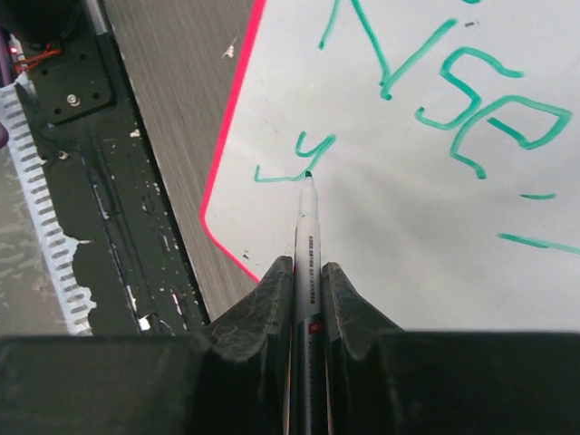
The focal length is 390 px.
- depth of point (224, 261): 364 mm
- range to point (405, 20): 147 mm
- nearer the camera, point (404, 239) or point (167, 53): Point (404, 239)
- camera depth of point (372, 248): 228 mm
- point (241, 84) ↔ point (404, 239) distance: 124 mm
